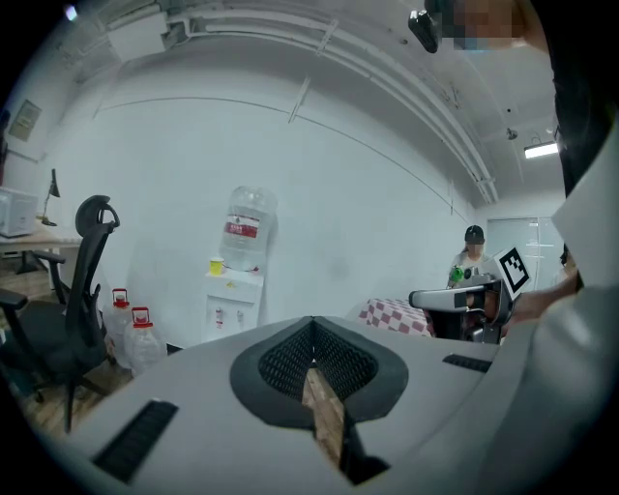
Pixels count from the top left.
- Less than 110 cm from the camera: is that where the dispenser at (x=232, y=304) is?
- Yes.
- What distance separates the dispenser at (x=232, y=304) from the spot at (x=439, y=187)?
- The spot at (x=439, y=187) lies at a distance from the dispenser at (x=232, y=304) of about 268 cm.
- I'd like the distance from the camera to the spot at (x=195, y=238).
- In this image, the depth of the spot at (x=195, y=238) is roughly 83 cm.
- distance from the spot at (x=415, y=190) to the spot at (x=195, y=238)?
- As the crow flies, the spot at (x=415, y=190) to the spot at (x=195, y=238) is 212 cm.
- Which is farther from the spot the photo was taken from, the spot at (x=197, y=311) or the spot at (x=391, y=244)?
- Of the spot at (x=197, y=311) and the spot at (x=391, y=244), the one sitting further away is the spot at (x=391, y=244).
- Tell me the distance from the viewpoint to the spot at (x=415, y=190).
- The z-distance from the camera to the spot at (x=415, y=190) is 140 cm.
- checking depth order, the spot at (x=288, y=300) or the spot at (x=439, y=187) nearer the camera?
- The spot at (x=288, y=300) and the spot at (x=439, y=187) differ in depth, and the closer of them is the spot at (x=288, y=300).
- Distance, the spot at (x=413, y=277) to the spot at (x=391, y=244)?
- distance from the spot at (x=413, y=277) to the spot at (x=391, y=244) is roughly 55 cm
